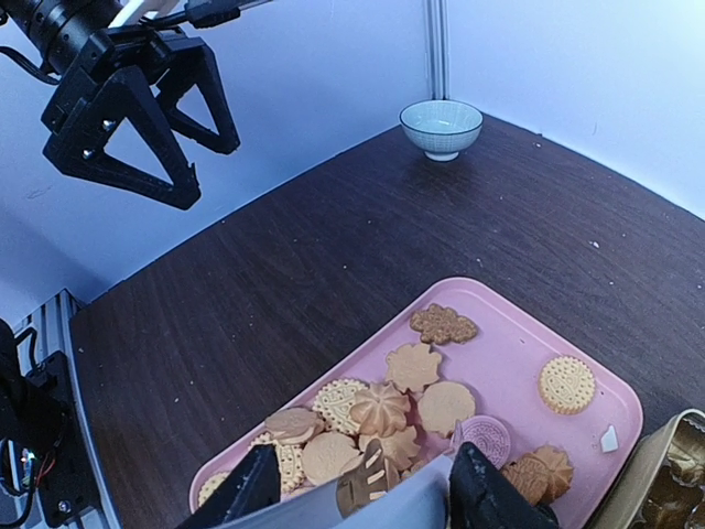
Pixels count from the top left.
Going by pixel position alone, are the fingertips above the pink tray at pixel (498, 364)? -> no
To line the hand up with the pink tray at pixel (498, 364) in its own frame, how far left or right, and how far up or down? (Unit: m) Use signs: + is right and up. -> [0.111, -0.100]
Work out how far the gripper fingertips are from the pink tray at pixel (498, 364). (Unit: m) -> 0.220
